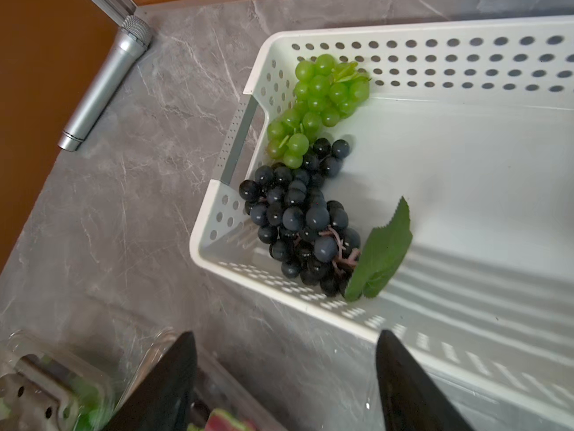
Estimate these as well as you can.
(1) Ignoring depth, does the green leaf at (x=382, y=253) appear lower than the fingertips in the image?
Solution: No.
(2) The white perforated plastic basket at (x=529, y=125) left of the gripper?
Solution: No.
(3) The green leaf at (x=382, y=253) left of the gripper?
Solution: No.
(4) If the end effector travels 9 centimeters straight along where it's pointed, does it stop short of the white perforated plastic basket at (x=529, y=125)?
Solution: Yes.
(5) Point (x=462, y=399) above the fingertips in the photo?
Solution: No.
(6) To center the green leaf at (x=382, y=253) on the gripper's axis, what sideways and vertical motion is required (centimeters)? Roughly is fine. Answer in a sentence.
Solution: The in-plane displacement from the gripper axis to the green leaf at (x=382, y=253) amounts to 6 centimeters right and 5 centimeters down.
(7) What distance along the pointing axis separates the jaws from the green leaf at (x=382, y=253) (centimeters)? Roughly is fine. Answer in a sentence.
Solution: Along the gripper's pointing direction, the green leaf at (x=382, y=253) lies ahead of the fingertips by 10 centimeters.
